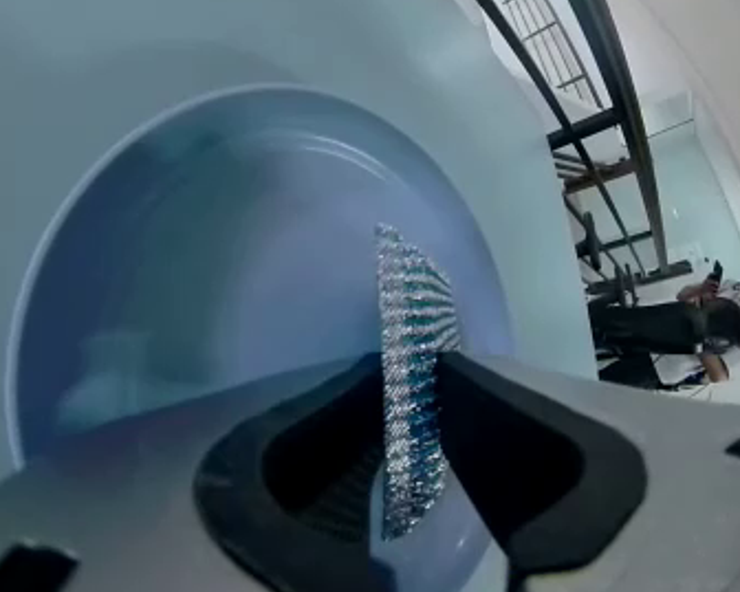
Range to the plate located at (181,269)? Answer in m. It's about 0.111m away.
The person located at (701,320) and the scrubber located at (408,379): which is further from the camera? Looks like the person.
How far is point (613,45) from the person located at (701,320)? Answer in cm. I'd say 94.0cm.
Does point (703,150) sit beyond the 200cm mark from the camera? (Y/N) Y
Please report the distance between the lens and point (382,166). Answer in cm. Estimated at 17.5cm.
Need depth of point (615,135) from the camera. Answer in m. The depth is 2.719m.
